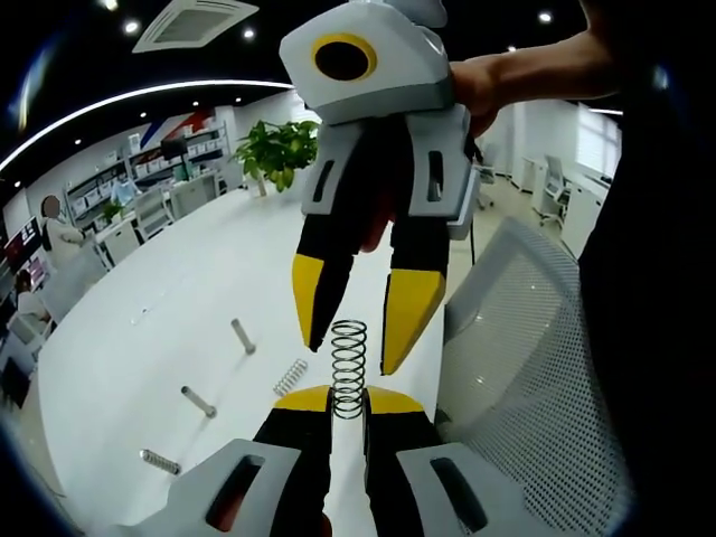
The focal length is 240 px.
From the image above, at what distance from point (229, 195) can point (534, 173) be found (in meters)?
4.640

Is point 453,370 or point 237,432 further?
point 453,370

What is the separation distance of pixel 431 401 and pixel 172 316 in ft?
1.513

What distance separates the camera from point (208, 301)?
1.284ft

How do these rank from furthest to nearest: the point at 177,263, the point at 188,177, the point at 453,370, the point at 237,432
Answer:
1. the point at 188,177
2. the point at 177,263
3. the point at 453,370
4. the point at 237,432

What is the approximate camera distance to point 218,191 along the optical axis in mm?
1606

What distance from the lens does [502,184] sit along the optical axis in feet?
12.877

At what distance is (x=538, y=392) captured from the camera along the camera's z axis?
6.04 inches

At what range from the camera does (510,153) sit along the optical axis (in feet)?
12.380

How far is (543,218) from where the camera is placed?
2.438 meters

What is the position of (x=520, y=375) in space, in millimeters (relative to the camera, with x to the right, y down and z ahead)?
(172, 99, 183)

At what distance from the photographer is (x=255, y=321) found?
0.341 metres

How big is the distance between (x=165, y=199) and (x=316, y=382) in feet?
10.465

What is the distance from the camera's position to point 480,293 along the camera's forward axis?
27.9 cm

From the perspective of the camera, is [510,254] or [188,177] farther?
[188,177]

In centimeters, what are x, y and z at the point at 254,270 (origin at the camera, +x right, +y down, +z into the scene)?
(-20.6, -1.8, 46.5)

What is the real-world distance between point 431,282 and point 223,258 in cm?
56.4
